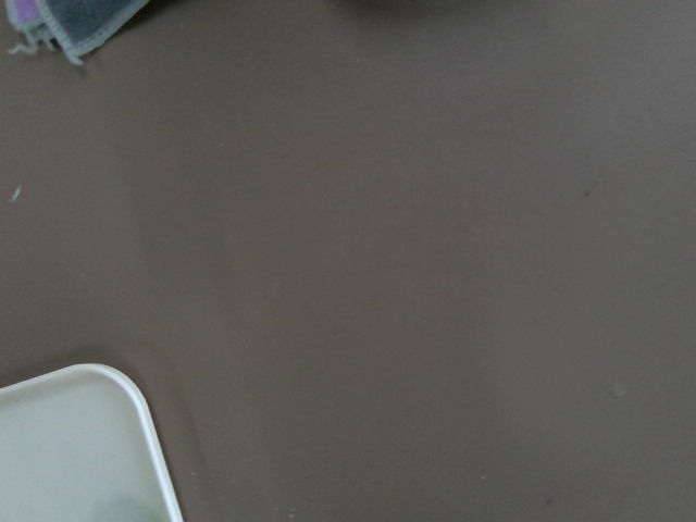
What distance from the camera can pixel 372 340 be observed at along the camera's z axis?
9.98 inches

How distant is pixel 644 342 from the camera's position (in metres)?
0.231

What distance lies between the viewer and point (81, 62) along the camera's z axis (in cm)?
27.5

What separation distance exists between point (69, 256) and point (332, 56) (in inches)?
7.14

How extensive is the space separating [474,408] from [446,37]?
18.0 centimetres

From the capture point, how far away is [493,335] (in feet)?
0.798

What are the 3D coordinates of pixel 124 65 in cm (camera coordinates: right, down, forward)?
(-12.1, -10.5, 27.1)

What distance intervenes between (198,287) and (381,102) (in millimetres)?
135

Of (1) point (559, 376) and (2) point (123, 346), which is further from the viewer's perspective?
(2) point (123, 346)

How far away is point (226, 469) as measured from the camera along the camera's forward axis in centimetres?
27.0

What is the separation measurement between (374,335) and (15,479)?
23.0 cm

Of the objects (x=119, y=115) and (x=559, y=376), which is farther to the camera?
(x=119, y=115)

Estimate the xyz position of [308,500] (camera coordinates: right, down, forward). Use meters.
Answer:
(-0.021, 0.126, 0.263)

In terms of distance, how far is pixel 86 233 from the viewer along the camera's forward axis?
27.9 cm

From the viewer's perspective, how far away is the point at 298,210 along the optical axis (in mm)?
257

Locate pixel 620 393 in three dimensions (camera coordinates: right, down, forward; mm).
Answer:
(126, 62, 234)

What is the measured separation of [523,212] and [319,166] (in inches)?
4.02

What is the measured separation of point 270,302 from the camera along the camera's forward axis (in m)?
0.262

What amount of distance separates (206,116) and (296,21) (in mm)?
67

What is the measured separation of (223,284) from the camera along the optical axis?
0.873 feet

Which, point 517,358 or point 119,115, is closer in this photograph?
point 517,358
